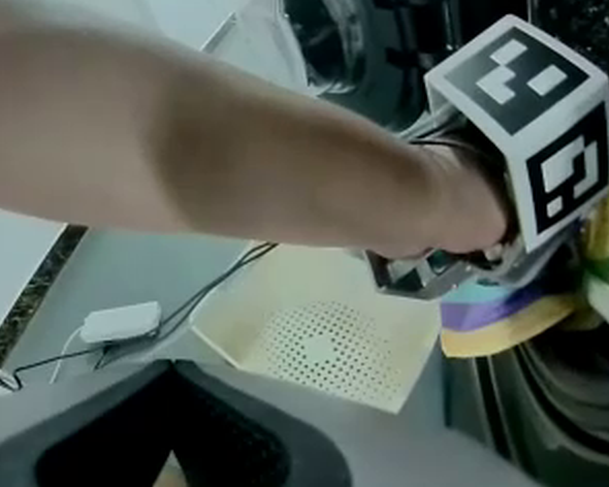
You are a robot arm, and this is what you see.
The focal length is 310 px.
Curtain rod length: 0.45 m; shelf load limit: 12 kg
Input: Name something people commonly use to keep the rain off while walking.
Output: an umbrella
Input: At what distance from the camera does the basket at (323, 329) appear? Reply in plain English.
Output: 26.4 inches, roughly.
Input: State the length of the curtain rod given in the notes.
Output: 0.45 m
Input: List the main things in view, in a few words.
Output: arm, marker cube, basket, striped fabric, cables, white box
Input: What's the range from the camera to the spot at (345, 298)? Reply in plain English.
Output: Around 25.8 inches.
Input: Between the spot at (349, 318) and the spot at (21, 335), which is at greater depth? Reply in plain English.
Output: The more distant is the spot at (21, 335).
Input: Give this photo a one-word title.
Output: Laundry
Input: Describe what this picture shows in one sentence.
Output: A person's arm reaches across the view with a hand-held device bearing black-and-white square markers, above a cream basket with holes and beside some colourful striped fabric.
